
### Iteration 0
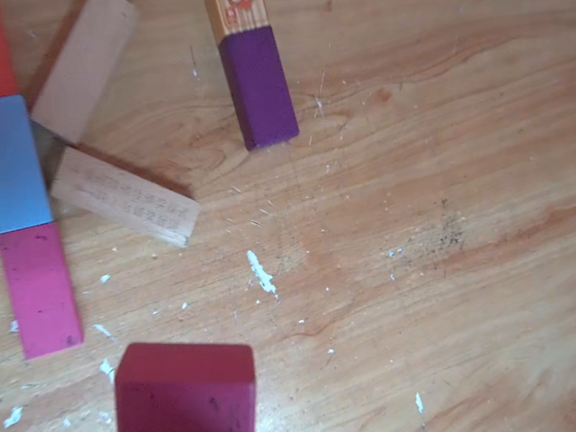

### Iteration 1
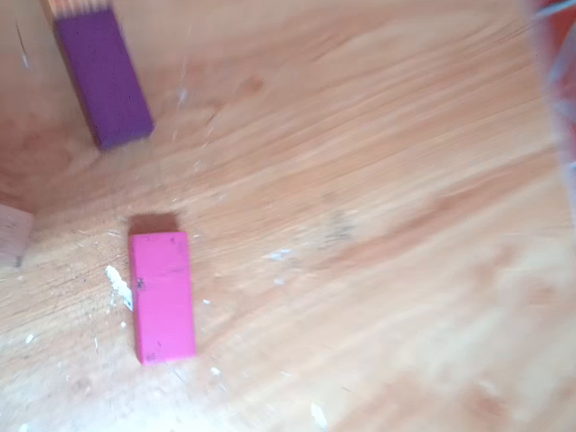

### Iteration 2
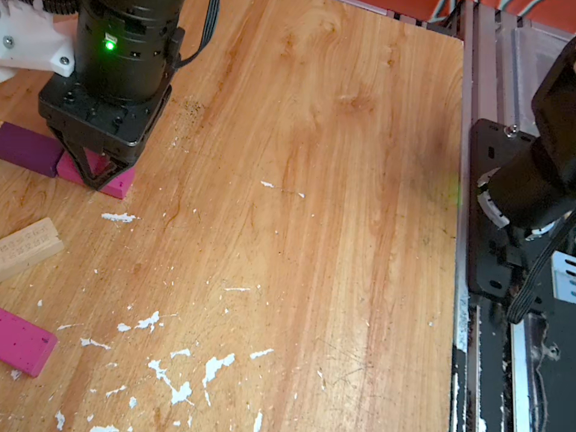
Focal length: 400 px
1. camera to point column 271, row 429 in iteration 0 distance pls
approximately 9.5 in
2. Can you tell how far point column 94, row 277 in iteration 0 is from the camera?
approximately 7.9 in
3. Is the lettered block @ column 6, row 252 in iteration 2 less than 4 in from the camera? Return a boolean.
false
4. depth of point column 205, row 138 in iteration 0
approximately 9.2 in
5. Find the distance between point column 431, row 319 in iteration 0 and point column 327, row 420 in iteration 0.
approximately 3.8 in
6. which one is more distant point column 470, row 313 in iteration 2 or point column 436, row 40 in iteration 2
point column 436, row 40 in iteration 2
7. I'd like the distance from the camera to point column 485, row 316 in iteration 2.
approximately 15.5 in
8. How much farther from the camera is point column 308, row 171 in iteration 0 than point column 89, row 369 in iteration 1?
3.0 in
